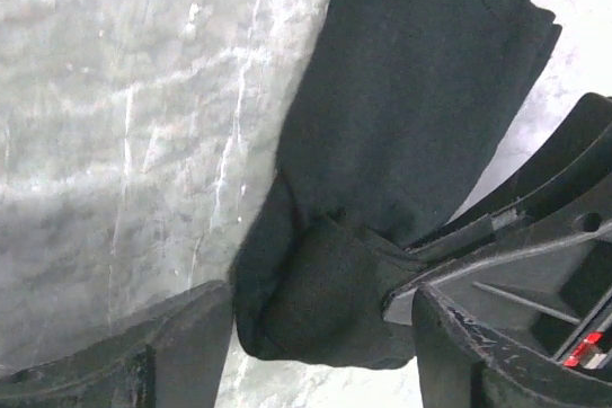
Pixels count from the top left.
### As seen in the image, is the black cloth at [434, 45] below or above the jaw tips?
above

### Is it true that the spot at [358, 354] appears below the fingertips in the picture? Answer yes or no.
yes

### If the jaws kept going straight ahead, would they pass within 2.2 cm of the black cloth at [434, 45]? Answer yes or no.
no

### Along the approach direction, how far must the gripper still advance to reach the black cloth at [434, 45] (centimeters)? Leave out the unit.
8.1

